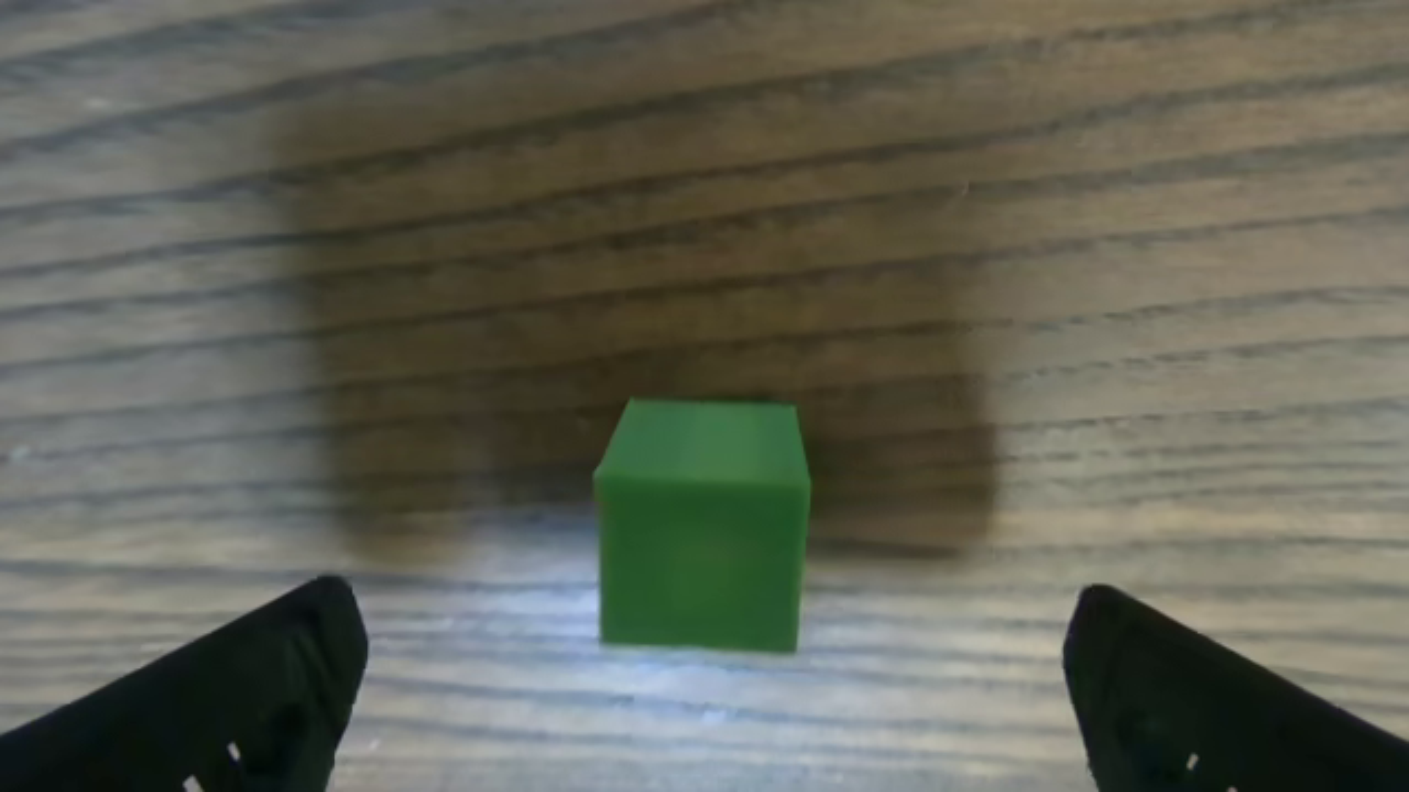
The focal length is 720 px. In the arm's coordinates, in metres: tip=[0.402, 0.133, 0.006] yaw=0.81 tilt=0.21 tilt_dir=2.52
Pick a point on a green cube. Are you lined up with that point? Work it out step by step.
Green cube: pixel (703, 524)
Spot straight below the gripper: (703, 624)
Offset right in the picture ≈ 0.000 m
Offset up in the picture ≈ 0.018 m
Picture right, in the arm's axes = (cos(yaw), sin(yaw)) = (cos(0.81), sin(0.81)) = (0.689, 0.724)
Picture up, in the arm's axes = (-sin(yaw), cos(yaw)) = (-0.724, 0.689)
Move = offset right · picture right + offset up · picture up = 0.000 · (0.689, 0.724) + 0.018 · (-0.724, 0.689) = (-0.013, 0.012) m
New position = tip + move = (0.402, 0.133) + (-0.013, 0.012) = (0.389, 0.145) m
Length of the move = √((-0.013)² + 0.012²) = 0.018 m
Lined up (within 0.02 m)? 0.018 < 0.02, so yes
